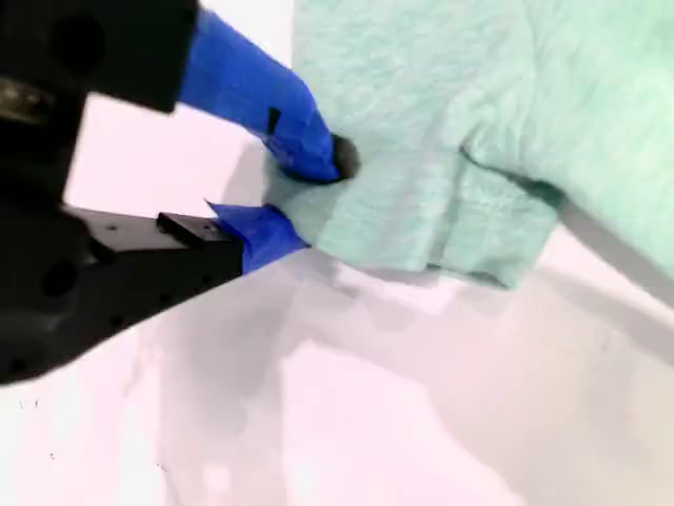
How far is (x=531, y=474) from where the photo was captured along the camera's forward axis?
84 millimetres

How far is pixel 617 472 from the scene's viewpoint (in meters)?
0.076

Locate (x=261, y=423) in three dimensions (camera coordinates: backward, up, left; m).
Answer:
(-0.121, -0.052, 0.026)

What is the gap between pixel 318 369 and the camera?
112mm

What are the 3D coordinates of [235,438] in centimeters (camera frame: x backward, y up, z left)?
(-12.5, -5.8, 3.4)

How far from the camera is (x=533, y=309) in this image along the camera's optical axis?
0.083 meters

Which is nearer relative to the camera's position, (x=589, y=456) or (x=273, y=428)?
(x=589, y=456)

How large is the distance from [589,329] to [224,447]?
102 mm

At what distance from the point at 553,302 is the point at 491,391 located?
0.023m

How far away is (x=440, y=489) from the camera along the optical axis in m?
0.094

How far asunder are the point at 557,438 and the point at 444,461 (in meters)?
0.024

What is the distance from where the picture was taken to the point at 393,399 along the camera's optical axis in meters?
0.100

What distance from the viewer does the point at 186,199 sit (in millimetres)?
137

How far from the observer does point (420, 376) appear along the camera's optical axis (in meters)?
0.096

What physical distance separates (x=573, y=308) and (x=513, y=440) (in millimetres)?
30

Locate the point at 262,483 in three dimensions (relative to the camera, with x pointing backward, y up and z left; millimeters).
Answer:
(-119, -68, 25)

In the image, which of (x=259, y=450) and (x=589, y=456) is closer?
(x=589, y=456)

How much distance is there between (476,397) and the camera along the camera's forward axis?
0.089 metres

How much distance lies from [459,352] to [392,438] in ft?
0.091
